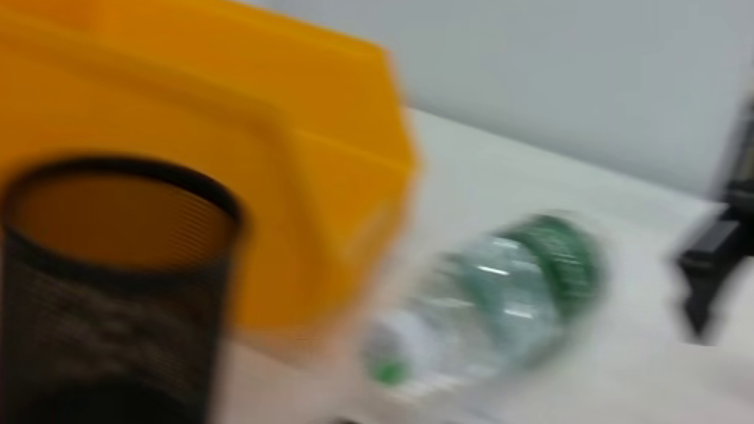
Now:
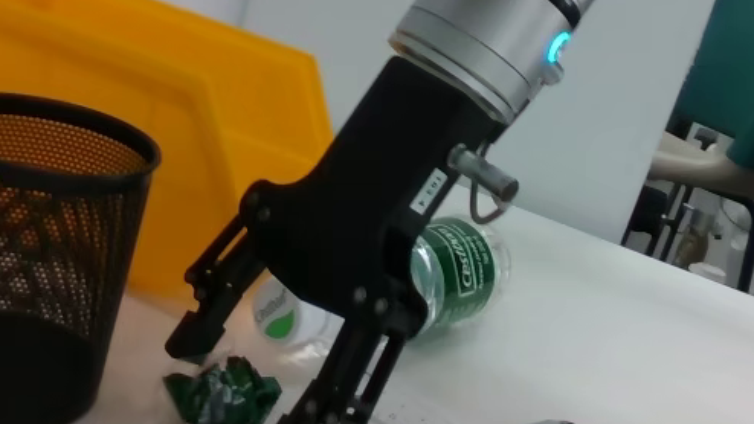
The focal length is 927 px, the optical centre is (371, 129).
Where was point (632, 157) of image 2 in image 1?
[722, 108]
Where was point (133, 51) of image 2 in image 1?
[199, 77]
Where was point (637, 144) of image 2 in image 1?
[726, 94]
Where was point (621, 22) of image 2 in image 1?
out of view
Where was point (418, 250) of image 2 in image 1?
[518, 263]
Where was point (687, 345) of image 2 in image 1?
out of view
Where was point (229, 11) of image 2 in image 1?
out of view
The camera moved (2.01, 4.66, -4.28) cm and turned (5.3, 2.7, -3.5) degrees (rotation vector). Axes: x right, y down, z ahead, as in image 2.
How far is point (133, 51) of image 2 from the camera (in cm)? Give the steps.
Match in image 1: (199, 77)
Lens distortion: small
Without the rotation = (199, 77) rotated by (-5.3, -2.7, 3.5) degrees = (155, 151)
Disparity in y = 151 - 51 = 100 px
Pixels from centre = 151 - 129 = 22 px
Depth = (focal length * move down - pixels from centre * move ahead) / disparity = (927 * 4.66 - 22 * (-4.28)) / 100 = (4319.82 - (-94.16)) / 100 = 4413.98 / 100 = 44.1 cm
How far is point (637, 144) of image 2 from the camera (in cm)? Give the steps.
Match in image 1: (726, 94)
Lens distortion: small
Without the rotation = (726, 94) rotated by (-5.3, -2.7, 3.5) degrees = (676, 200)
Disparity in y = 200 - 144 = 56 px
Pixels from centre = 200 - 129 = 71 px
Depth = (focal length * move down - pixels from centre * move ahead) / disparity = (927 * 4.66 - 71 * (-4.28)) / 56 = (4319.82 - (-303.88)) / 56 = 4623.7 / 56 = 82.6 cm
